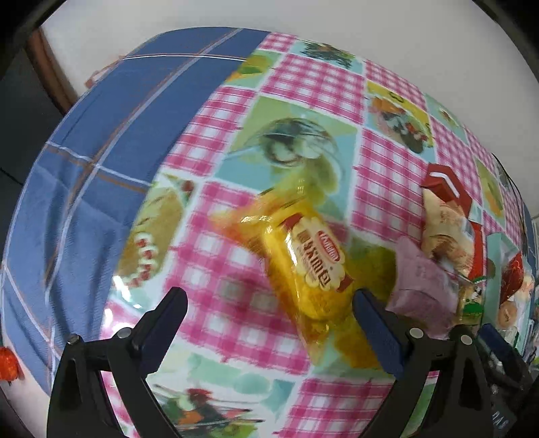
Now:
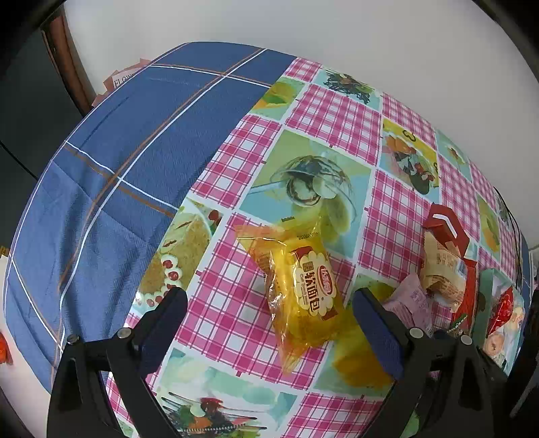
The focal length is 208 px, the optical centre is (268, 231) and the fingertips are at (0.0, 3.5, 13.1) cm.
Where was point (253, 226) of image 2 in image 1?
[230, 193]
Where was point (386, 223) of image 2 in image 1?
[379, 182]
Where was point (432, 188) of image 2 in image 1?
[426, 147]
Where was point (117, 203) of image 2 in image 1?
[93, 189]
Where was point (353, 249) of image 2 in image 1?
[344, 210]
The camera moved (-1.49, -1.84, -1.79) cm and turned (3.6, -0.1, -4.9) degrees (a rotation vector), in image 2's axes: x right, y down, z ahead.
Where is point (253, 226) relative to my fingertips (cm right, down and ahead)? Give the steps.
Same point in image 1: (230, 193)
Lens distortion: small
Without the rotation = (230, 193) rotated by (-3.6, 0.1, 4.9) degrees = (234, 203)
Shift in y = 203 - 226 = -23 px
Pixels from centre = 203 - 231 = -28 px
Depth = (focal length × move down - pixels from centre × move ahead) / shift = (208 × (-1.84) - (-28) × (-1.79)) / (-23) = (-382.72 - 50.12) / (-23) = -432.84 / (-23) = 18.8 cm
Right of the camera = (x - centre x) × depth / focal length = (253 - 268) × 18.8 / 208 = -1.4 cm
Down from the camera = (y - centre y) × depth / focal length = (226 - 231) × 18.8 / 208 = -0.5 cm
From the fingertips = (right, down, depth) - fingertips = (-1.4, -0.5, 18.8) - (0.0, 3.5, 13.1) = (-1.4, -4.0, 5.7) cm
Is that point where the fingertips would close? no
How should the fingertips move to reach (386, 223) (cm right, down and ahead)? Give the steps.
Same point in image 1: (379, 182)
Lens distortion: too large to triangulate
Depth by eye ≈ 19.8 cm
Right of the camera ≈ 12.7 cm
Down from the camera ≈ -0.9 cm
From the fingertips = (right, down, depth) - fingertips = (12.7, -0.9, 19.8) - (0.0, 3.5, 13.1) = (12.7, -4.4, 6.7) cm
Is that point where the fingertips would close? no
